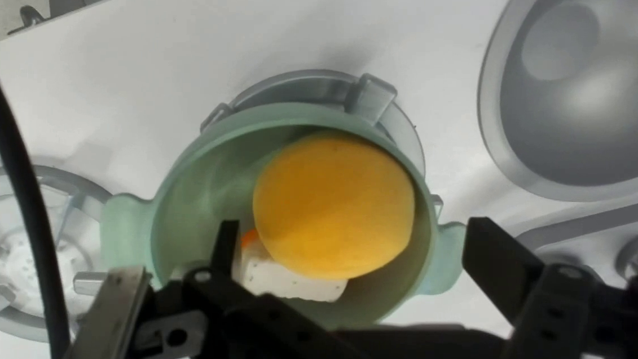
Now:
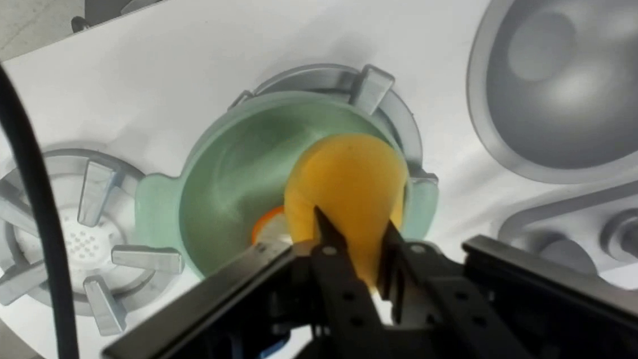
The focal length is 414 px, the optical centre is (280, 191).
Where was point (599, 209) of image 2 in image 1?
[617, 231]
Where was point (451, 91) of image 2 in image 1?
[460, 100]
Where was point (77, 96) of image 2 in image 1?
[24, 106]
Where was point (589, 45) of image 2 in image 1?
[617, 47]
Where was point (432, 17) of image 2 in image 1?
[442, 16]
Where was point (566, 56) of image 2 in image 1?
[590, 59]
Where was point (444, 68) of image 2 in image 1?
[453, 74]
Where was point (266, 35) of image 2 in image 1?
[246, 36]
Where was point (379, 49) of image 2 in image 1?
[379, 53]
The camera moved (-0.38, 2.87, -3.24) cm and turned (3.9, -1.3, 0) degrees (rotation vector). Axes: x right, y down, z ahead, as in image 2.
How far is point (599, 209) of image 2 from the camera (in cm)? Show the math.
Same point in image 1: (617, 231)
Lens distortion: small
Without the rotation = (617, 231) rotated by (-3.9, 1.3, 0) degrees = (636, 261)
Shift in y = 261 − 209 = 52 px
Pixels from centre = 261 − 191 = 70 px
Depth = (focal length × move down − pixels from centre × move ahead) ÷ shift = (414 × 2.87 − 70 × (-3.24)) ÷ 52 = (1188.18 − (-226.8)) ÷ 52 = 1414.98 ÷ 52 = 27.2 cm
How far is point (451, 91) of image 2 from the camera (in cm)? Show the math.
Same point in image 1: (460, 100)
Lens distortion: small
Without the rotation = (460, 100) rotated by (-3.9, 1.3, 0) degrees = (469, 128)
Shift in y = 128 − 91 = 37 px
Pixels from centre = 128 − 191 = -63 px
Depth = (focal length × move down − pixels from centre × move ahead) ÷ shift = (414 × 2.87 − (-63) × (-3.24)) ÷ 37 = (1188.18 − 204.12) ÷ 37 = 984.06 ÷ 37 = 26.6 cm
